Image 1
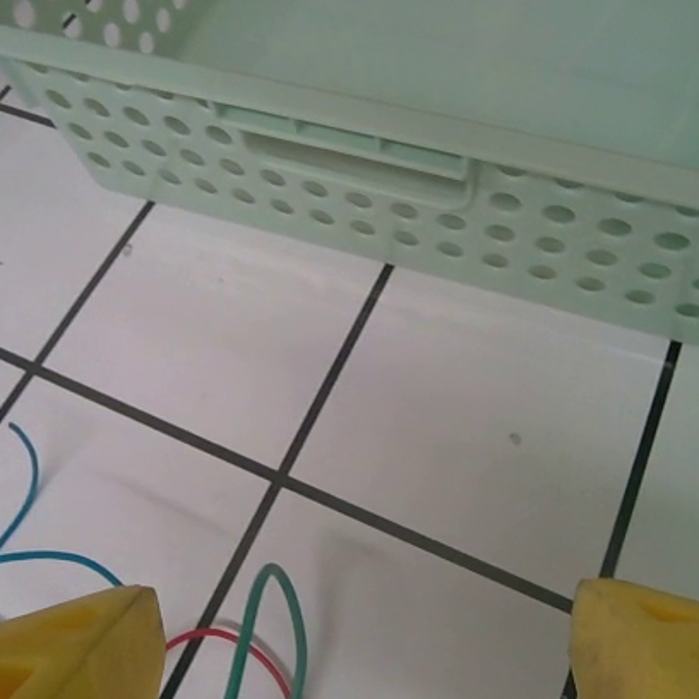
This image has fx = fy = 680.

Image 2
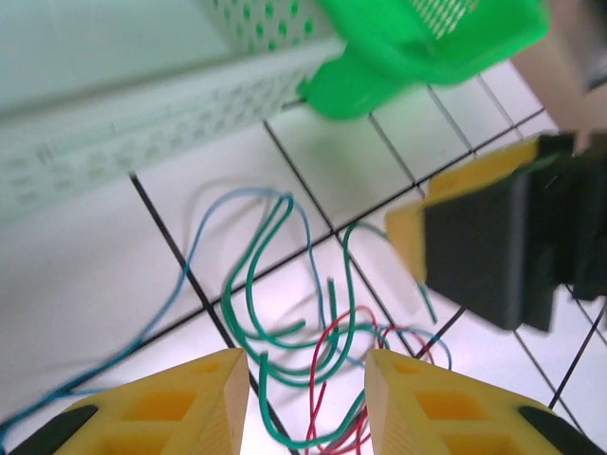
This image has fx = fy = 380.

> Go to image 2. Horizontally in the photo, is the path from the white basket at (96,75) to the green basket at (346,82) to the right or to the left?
right
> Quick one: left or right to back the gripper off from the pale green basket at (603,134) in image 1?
left
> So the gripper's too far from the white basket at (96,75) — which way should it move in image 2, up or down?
up
